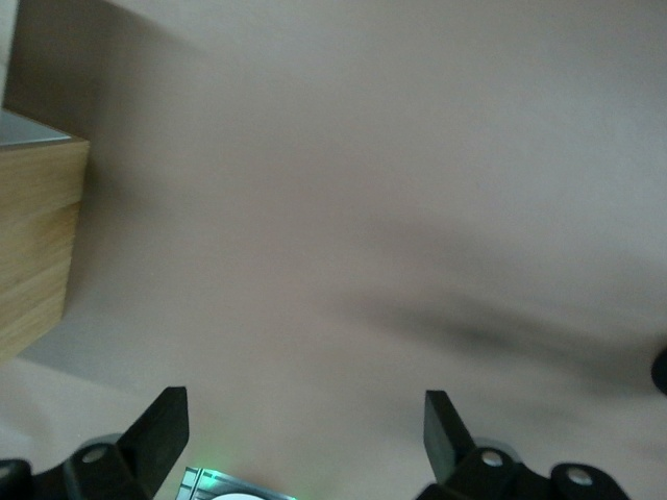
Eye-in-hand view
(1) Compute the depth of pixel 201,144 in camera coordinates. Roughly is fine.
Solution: It's 45 cm away.
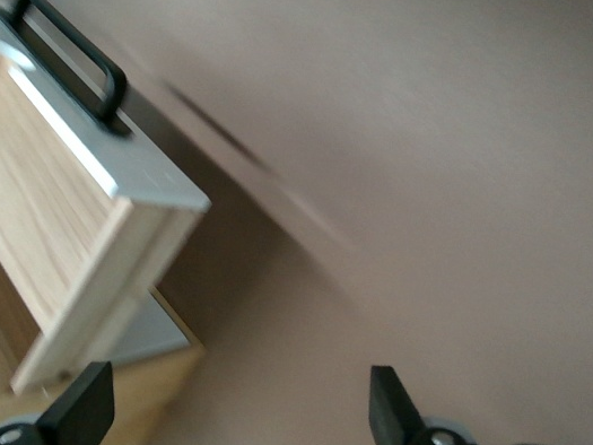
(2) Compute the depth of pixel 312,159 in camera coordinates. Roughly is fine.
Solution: It's 36 cm away.
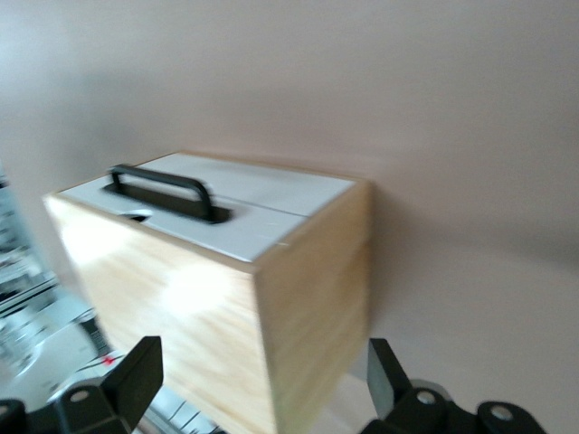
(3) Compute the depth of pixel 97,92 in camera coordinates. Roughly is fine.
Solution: It's 64 cm away.
